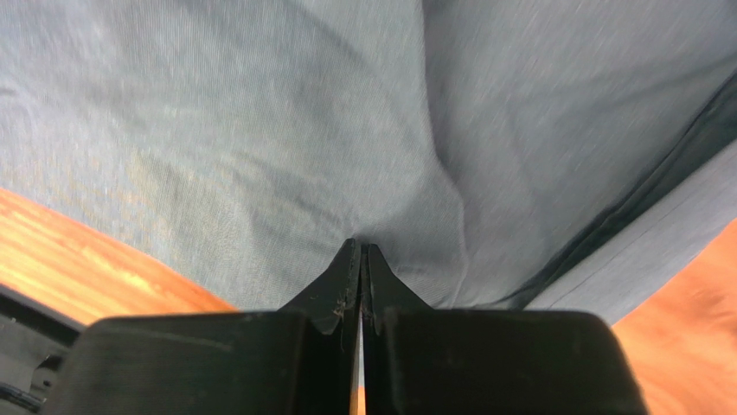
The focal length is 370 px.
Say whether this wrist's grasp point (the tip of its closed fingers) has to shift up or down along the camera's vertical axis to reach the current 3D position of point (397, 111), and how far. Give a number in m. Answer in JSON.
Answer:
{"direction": "up", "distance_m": 0.049}

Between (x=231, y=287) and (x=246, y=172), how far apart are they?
63mm

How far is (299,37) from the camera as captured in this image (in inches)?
4.58

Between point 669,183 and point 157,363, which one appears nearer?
point 157,363

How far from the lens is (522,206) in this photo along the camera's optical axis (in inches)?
5.31

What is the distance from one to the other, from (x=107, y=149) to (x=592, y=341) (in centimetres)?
16.8

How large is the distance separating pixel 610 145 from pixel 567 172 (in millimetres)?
15

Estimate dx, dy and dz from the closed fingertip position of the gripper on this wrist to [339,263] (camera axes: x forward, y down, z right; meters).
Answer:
(-0.033, 0.001, -0.007)

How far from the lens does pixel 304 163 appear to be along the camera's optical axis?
0.136m

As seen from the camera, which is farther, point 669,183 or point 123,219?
point 123,219

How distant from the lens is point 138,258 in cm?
17.7

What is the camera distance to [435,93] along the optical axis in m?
0.120

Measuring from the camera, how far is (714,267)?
0.450ft

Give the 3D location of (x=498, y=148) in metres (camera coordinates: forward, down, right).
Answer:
(0.126, -0.019, 0.046)

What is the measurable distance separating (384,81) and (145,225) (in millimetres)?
119

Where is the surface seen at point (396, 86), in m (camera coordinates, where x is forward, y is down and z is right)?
(0.120, -0.038, 0.010)

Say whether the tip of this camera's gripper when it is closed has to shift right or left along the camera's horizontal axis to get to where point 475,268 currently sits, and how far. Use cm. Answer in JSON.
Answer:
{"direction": "right", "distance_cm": 4.6}

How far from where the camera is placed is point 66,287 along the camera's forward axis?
195mm

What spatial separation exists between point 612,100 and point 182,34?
137 mm

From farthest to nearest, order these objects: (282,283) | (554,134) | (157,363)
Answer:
1. (282,283)
2. (554,134)
3. (157,363)

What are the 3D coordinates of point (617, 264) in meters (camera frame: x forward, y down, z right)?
(0.134, 0.021, 0.092)

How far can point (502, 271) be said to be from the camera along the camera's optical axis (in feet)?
0.491

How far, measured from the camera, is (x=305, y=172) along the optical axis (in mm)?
137

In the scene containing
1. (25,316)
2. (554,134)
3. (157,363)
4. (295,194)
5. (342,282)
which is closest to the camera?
(157,363)

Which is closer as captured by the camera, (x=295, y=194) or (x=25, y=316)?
(x=295, y=194)

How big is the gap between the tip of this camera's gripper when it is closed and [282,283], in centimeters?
4.2

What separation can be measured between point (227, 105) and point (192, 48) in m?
0.020
